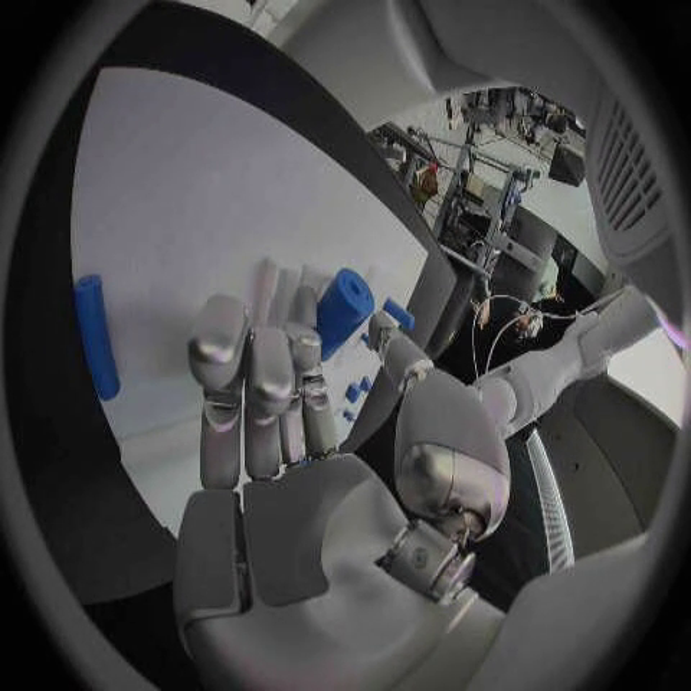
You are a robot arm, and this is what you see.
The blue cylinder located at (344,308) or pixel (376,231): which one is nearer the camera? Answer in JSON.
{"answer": "blue cylinder located at (344,308)"}
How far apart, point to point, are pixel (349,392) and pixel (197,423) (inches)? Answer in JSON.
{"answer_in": 8.2}
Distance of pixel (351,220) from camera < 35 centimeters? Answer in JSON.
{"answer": true}
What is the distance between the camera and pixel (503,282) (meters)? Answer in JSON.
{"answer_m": 0.924}
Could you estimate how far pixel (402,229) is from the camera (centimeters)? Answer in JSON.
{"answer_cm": 20.7}
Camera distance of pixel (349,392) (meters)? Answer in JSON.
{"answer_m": 0.292}
